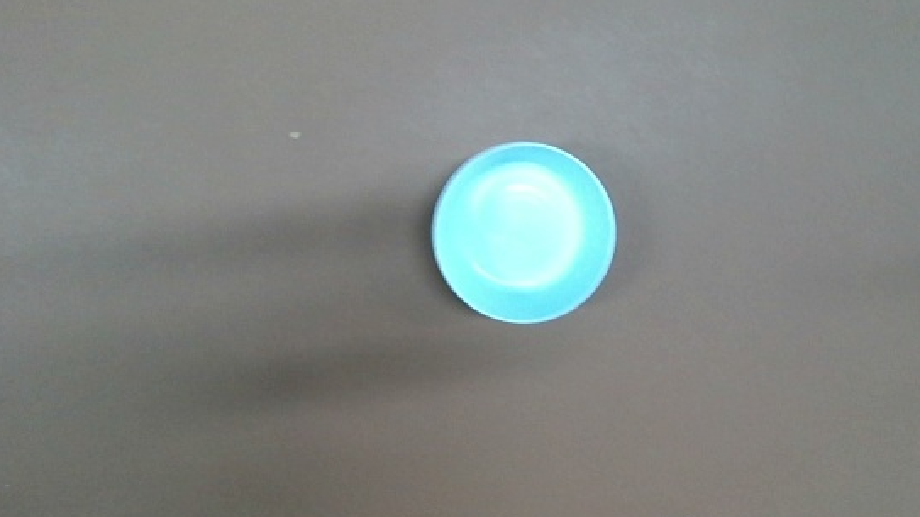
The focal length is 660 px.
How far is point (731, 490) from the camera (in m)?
0.525
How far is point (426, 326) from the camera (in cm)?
48.4
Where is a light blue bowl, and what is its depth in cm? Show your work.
Position in the image: (526, 231)
Opposite edges: (432, 233), (615, 233)
Apparent size = 615 - 432 = 183 px
True size ≈ 12.4 cm
Depth = focal length * true size / apparent size = 660 * 12.4 / 183 = 44.7 cm
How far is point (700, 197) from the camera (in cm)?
47.8
